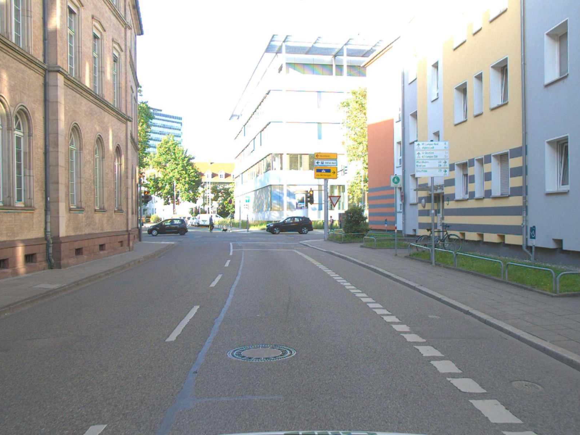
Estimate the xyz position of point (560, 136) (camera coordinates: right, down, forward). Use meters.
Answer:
(7.00, -1.98, 14.99)

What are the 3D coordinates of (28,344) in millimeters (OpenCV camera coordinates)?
(-3372, 1555, 7611)

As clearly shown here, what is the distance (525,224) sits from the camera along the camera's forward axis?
54.9 ft

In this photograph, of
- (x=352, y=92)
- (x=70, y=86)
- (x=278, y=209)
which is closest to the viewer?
(x=70, y=86)

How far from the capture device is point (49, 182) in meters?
18.2

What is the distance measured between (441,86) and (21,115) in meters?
15.8

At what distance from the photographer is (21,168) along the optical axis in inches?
676

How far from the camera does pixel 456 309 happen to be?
9798mm

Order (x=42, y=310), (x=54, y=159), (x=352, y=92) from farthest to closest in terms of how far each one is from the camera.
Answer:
(x=352, y=92) > (x=54, y=159) > (x=42, y=310)

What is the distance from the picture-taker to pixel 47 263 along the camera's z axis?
17.9 metres

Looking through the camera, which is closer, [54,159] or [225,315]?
[225,315]

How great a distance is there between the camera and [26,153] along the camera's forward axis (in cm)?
1713

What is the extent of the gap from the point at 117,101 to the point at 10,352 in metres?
20.8

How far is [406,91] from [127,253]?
15.1 m

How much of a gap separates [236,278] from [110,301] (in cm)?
401

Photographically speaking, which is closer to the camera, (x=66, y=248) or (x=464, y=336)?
(x=464, y=336)

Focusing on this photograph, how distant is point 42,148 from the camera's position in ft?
58.9

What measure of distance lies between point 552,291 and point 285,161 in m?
59.5

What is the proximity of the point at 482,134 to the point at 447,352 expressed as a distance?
583 inches

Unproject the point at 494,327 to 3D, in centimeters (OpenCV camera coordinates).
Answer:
(293, 150, 835)

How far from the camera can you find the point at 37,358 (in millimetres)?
6800

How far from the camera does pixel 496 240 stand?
18944mm

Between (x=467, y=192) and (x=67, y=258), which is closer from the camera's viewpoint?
(x=67, y=258)
